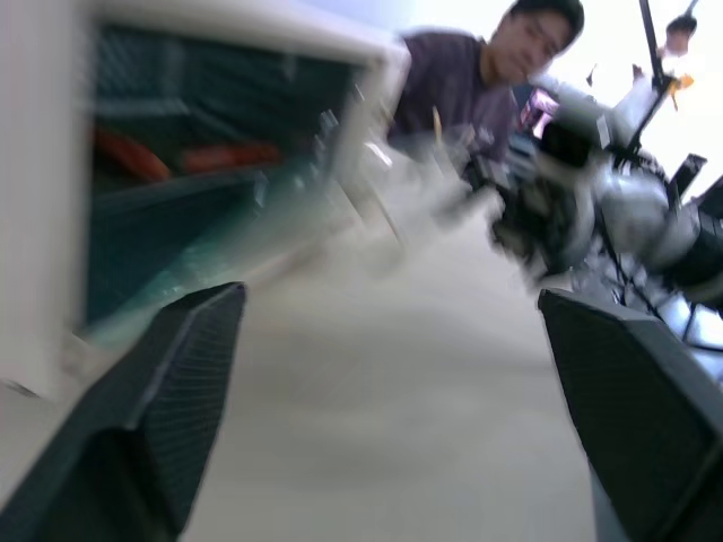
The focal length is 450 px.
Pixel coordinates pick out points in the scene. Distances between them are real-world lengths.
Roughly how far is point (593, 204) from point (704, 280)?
0.442 feet

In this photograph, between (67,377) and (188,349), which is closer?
(188,349)

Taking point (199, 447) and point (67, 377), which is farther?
point (67, 377)

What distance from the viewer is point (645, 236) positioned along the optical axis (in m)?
0.353

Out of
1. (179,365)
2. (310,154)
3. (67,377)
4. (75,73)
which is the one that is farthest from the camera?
(310,154)

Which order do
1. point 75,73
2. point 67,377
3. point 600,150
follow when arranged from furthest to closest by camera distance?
point 600,150 → point 67,377 → point 75,73

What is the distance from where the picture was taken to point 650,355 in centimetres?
6.7

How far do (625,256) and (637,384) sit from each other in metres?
0.349

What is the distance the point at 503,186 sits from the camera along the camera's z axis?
34.3 cm

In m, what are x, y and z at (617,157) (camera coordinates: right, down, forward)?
(0.177, -0.080, 0.305)

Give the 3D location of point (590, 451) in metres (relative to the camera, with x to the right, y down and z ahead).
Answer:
(0.042, 0.033, 0.081)

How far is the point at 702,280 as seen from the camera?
367 millimetres

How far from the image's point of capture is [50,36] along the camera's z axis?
0.415 feet

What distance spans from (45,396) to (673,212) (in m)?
0.432

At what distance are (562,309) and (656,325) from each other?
21 millimetres

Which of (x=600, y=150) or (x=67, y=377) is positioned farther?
(x=600, y=150)

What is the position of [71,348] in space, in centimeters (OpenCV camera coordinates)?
(-12.6, 3.3, 19.2)

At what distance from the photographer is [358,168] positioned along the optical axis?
1.287ft

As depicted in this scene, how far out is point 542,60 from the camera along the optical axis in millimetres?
1143

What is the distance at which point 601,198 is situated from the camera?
0.336m

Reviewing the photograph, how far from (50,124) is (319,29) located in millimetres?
134

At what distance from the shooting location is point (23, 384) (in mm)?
203

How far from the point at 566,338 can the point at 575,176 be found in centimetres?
25.4
